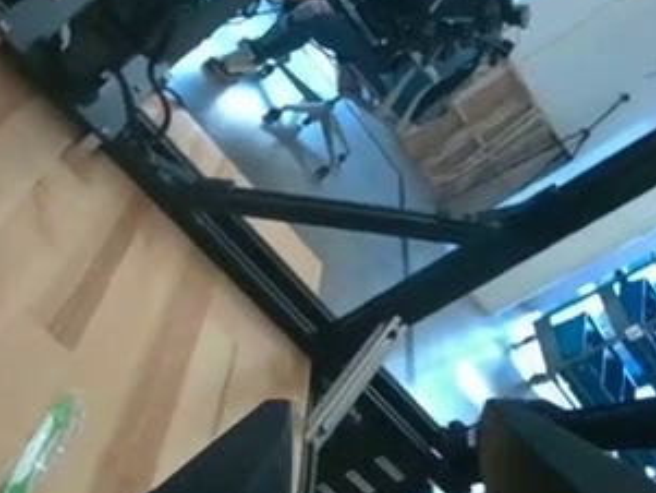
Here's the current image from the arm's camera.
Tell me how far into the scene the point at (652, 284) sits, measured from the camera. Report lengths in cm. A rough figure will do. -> About 470 cm
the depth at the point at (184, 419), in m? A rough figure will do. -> About 0.52 m
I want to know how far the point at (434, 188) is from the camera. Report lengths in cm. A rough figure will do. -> About 490 cm
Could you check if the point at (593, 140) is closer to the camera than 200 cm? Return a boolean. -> False
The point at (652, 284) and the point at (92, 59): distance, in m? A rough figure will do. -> About 4.76 m
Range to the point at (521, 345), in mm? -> About 4870 mm
